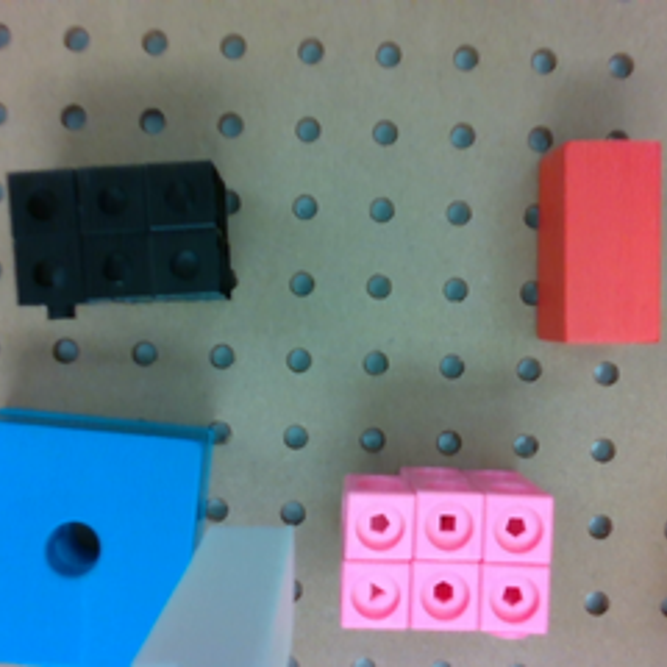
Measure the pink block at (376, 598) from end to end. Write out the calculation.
Real span ≈ 1.9 cm
Endpoints: (376, 562), (376, 629)
Span in the image = 629 - 562 = 67 px
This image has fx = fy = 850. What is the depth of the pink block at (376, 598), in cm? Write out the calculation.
Depth = focal length · real span / span in the image = 850 · 1.9 / 67 = 24.1 cm
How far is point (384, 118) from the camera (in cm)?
28.0
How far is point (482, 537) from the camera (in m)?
0.242
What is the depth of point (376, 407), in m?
0.281
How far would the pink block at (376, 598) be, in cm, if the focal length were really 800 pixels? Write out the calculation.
Depth = focal length · real span / span in the image = 800 · 1.9 / 67 = 22.7 cm
